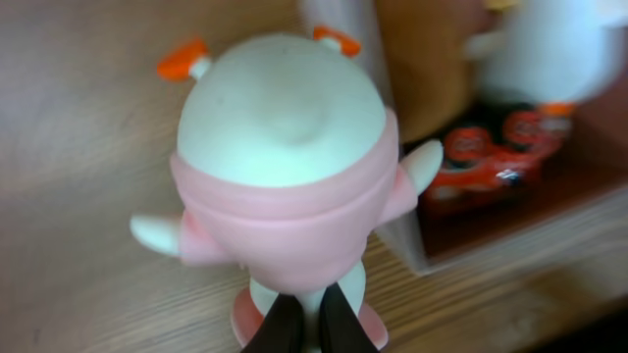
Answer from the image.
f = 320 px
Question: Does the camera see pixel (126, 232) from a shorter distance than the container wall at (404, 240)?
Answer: No

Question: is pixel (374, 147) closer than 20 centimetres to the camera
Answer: Yes

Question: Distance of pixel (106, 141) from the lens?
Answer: Its depth is about 22.8 centimetres.

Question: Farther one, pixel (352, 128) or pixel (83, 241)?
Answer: Pixel (83, 241), it's more distant.

